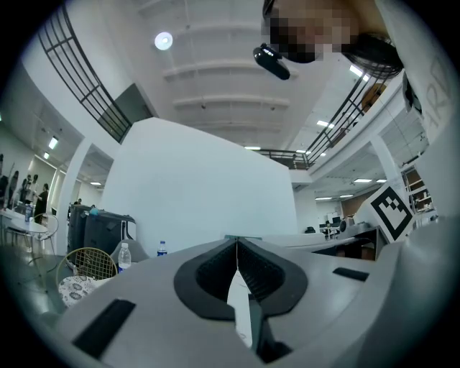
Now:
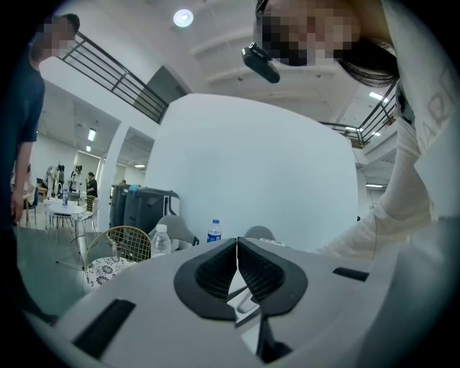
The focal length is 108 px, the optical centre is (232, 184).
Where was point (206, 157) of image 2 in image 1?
[162, 184]
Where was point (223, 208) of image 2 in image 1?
[177, 231]
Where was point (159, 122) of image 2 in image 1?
[120, 141]
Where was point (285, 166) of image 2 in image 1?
[230, 193]
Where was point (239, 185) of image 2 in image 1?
[191, 210]
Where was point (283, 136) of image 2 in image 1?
[229, 167]
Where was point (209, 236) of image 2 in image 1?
[158, 253]
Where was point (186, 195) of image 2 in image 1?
[142, 220]
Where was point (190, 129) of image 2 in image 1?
[149, 154]
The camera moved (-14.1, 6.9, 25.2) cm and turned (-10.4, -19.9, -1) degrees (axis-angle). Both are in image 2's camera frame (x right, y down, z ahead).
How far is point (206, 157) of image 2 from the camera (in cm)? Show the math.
Match in image 1: (162, 184)
Lens distortion: too large to triangulate
Estimated depth ≈ 158.6 cm
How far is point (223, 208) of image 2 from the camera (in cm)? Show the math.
Match in image 1: (177, 231)
Lens distortion: too large to triangulate
Estimated depth ≈ 136.9 cm
